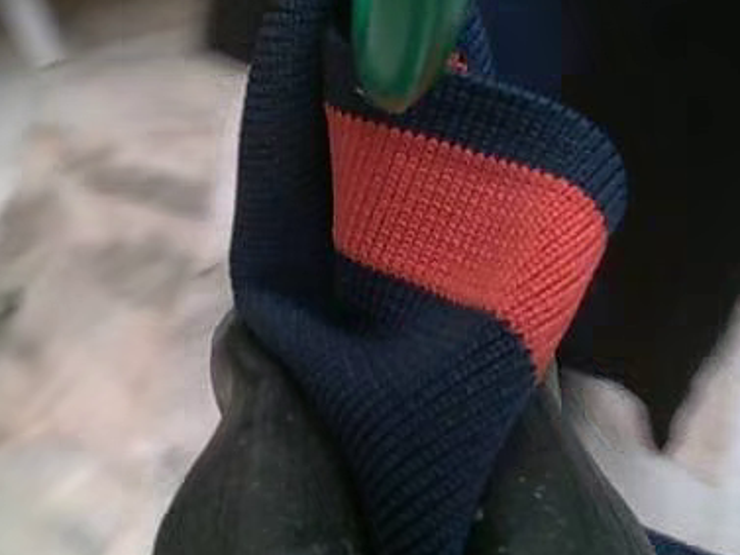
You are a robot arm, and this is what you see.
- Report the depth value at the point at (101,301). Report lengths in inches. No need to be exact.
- 37 inches
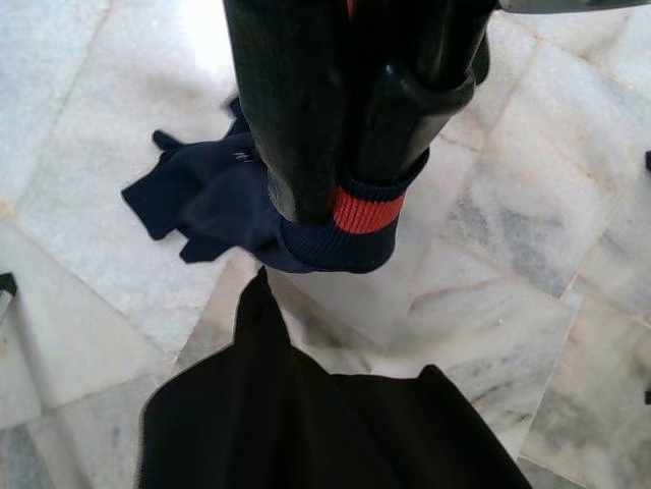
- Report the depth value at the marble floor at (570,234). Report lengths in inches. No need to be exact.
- 27 inches
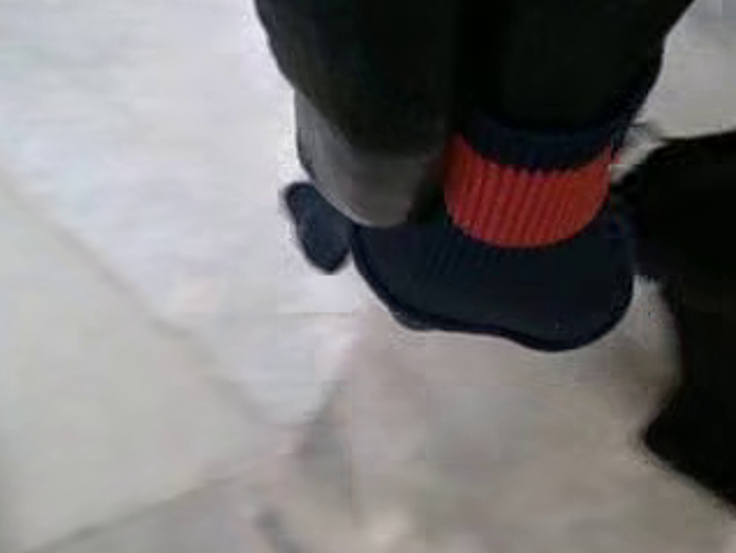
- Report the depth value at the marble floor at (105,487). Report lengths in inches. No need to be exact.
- 25 inches
